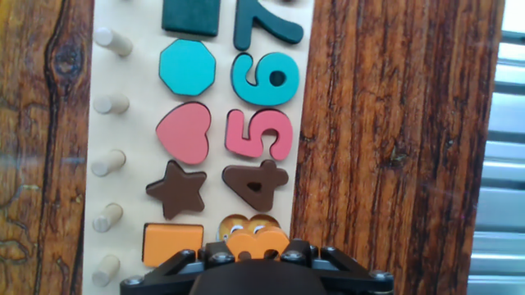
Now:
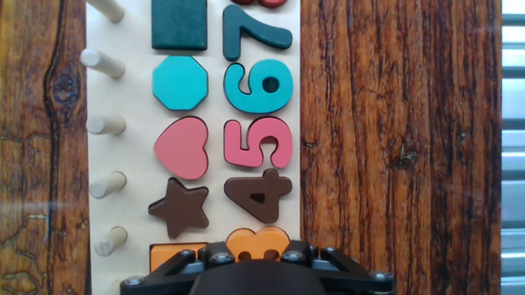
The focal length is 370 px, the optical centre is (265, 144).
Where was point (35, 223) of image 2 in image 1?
[28, 193]
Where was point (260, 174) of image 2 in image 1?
[258, 164]
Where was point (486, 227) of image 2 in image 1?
[460, 229]
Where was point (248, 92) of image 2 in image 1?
[255, 83]
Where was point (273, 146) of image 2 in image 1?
[273, 138]
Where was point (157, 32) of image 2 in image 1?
[168, 13]
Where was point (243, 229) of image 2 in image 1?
[237, 215]
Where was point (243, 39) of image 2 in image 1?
[254, 30]
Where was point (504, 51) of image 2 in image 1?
[499, 66]
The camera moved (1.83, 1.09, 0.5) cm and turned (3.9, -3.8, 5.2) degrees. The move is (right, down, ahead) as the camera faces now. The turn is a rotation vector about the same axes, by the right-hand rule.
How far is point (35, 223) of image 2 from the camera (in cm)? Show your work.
In image 1: (28, 193)
Lens distortion: small
Without the rotation = (28, 193) rotated by (-3.9, 3.8, -5.2) degrees = (65, 236)
Shift in x = 65 - 35 = 30 px
Pixels from centre = 65 - 265 = -200 px
Depth = (focal length * move right - pixels from centre * move ahead) / shift = (370 * 1.83 - (-200) * 0.5) / 30 = (677.1 - (-100)) / 30 = 777.1 / 30 = 25.9 cm
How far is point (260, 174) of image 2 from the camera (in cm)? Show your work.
In image 1: (258, 164)
Lens distortion: small
Without the rotation = (258, 164) rotated by (-3.9, 3.8, -5.2) degrees = (286, 189)
Shift in x = 286 - 260 = 26 px
Pixels from centre = 286 - 265 = 21 px
Depth = (focal length * move right - pixels from centre * move ahead) / shift = (370 * 1.83 - 21 * 0.5) / 26 = (677.1 - 10.5) / 26 = 666.6 / 26 = 25.6 cm
